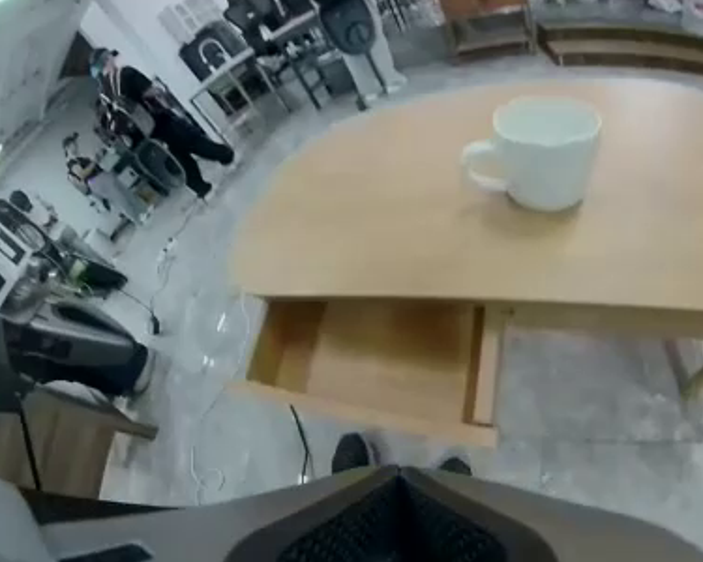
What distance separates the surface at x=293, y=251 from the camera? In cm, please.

Depth: 44.8 cm.

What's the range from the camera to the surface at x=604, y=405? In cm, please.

Maybe 45.4 cm.

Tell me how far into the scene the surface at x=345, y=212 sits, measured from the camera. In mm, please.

About 438 mm from the camera.

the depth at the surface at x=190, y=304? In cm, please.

Maybe 159.7 cm.

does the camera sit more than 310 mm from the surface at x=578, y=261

no

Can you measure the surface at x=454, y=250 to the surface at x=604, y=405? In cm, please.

57.9 cm

